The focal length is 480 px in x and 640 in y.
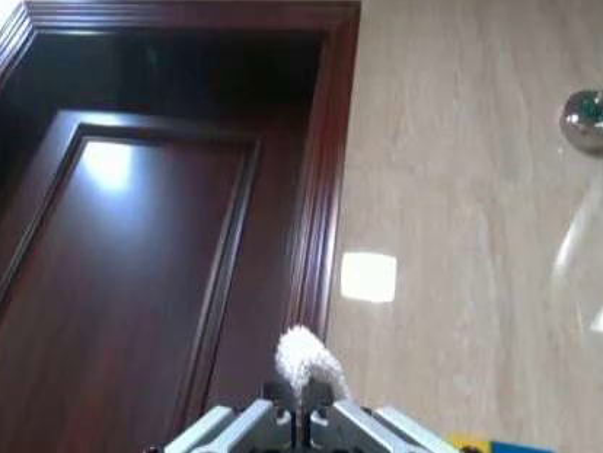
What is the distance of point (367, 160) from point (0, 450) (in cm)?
68.0

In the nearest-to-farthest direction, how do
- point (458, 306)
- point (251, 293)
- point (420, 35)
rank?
point (458, 306) < point (251, 293) < point (420, 35)

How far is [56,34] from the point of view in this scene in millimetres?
1058

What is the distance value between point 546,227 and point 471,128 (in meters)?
0.184

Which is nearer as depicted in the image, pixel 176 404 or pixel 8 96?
pixel 176 404

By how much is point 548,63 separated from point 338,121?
405 mm

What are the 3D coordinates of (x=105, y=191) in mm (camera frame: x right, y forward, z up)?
(-410, 956, 55)

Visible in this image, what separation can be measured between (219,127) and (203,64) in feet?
0.368

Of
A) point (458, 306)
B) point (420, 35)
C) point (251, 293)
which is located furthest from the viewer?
point (420, 35)

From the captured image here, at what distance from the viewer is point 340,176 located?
782 millimetres

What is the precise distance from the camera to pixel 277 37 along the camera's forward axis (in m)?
0.995

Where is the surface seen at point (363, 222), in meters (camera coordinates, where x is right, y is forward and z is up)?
(0.093, 0.745, 0.005)

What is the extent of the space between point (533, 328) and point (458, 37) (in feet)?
1.648

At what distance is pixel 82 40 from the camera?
105.5 centimetres

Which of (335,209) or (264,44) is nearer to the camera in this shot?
(335,209)

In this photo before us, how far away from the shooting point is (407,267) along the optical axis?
69.6 centimetres

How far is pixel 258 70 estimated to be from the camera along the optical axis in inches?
40.63

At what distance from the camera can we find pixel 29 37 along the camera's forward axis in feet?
3.459

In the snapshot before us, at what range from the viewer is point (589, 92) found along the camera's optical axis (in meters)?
0.812

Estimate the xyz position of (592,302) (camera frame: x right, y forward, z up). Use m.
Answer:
(0.385, 0.652, -0.076)

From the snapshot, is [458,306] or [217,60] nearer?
[458,306]

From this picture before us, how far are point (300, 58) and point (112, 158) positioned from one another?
0.438 m

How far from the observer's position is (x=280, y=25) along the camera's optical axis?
0.991 metres
